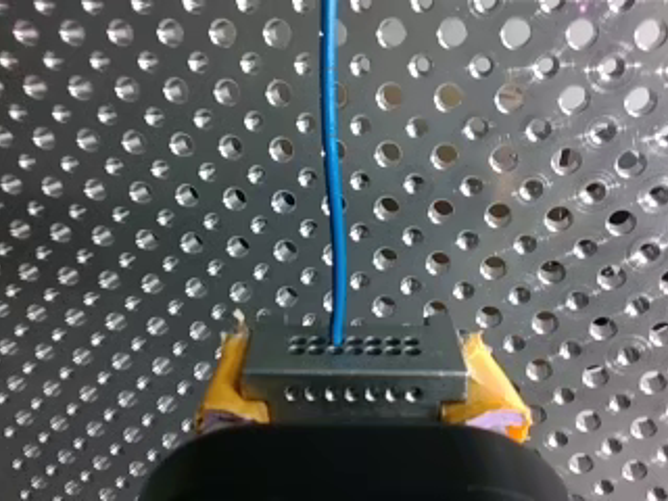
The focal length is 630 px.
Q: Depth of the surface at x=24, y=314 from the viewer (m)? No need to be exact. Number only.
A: 0.29
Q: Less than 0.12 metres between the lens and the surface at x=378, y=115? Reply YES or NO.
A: NO
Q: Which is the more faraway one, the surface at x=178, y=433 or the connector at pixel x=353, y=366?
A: surface at x=178, y=433
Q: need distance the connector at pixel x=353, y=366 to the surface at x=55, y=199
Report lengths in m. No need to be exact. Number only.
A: 0.20
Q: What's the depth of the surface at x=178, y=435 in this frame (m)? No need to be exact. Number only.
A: 0.30
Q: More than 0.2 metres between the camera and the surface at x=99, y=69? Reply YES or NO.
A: YES
